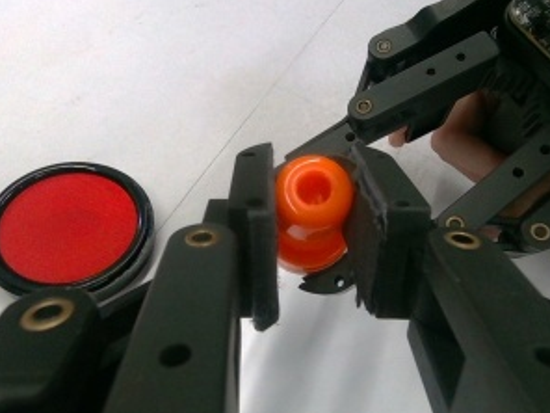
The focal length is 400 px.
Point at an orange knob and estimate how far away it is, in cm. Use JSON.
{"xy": [313, 181], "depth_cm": 10.3}
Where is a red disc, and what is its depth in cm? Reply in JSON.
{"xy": [67, 224], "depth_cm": 17.2}
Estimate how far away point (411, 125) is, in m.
0.155
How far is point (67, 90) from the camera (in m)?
0.229
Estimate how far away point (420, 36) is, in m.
0.132
